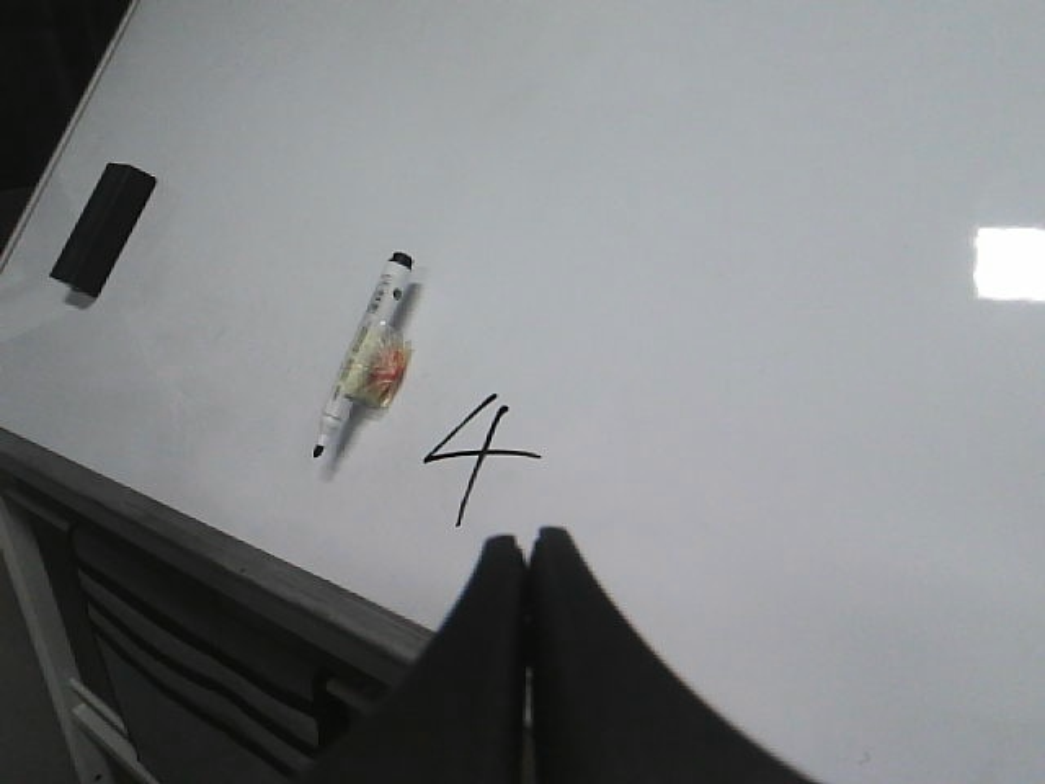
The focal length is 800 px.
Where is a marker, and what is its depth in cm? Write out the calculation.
Position in the image: (376, 358)
Endpoints: (348, 350), (401, 372)
Apparent span = sqrt((401 - 348)**2 + (372 - 350)**2) = 57 px
Physical span ~ 3.3 cm
Depth = focal length * physical span / apparent span = 800 * 3.3 / 57 = 46.3 cm
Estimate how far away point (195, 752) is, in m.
0.752
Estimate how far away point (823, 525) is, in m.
0.315
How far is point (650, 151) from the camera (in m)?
0.430
